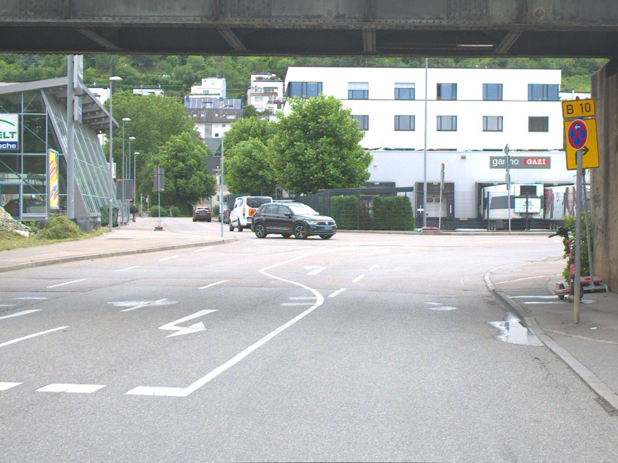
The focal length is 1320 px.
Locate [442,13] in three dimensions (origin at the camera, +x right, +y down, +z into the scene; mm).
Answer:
(2143, -3477, 21209)

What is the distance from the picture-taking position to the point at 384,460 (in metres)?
8.47

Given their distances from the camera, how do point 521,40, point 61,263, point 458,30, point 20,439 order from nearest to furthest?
point 20,439 < point 458,30 < point 521,40 < point 61,263

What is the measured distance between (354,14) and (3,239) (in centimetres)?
2542

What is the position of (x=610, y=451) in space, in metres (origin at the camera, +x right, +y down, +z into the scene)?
(2.03, 1.47, 8.88)

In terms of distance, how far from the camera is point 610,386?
39.9 feet

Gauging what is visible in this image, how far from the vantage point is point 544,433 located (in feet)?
31.0

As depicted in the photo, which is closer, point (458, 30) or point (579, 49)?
point (458, 30)

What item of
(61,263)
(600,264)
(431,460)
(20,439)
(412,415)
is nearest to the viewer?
(431,460)

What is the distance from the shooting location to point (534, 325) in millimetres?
19036

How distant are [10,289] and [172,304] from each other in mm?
5546

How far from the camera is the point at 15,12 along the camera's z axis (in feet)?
71.1

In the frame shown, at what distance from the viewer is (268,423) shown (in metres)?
9.92

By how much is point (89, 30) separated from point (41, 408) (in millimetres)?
13076

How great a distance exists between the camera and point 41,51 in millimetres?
25661

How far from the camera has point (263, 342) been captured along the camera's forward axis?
1579 cm

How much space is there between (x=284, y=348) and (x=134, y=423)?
569 cm

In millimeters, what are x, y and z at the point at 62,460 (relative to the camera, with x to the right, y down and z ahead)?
(-1551, 1429, 8351)

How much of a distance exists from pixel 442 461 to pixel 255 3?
14.1 m

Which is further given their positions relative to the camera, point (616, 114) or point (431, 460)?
point (616, 114)

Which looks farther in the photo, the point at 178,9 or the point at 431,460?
the point at 178,9

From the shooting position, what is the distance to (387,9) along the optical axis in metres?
21.2

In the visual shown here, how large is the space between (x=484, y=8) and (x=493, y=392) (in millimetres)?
10704
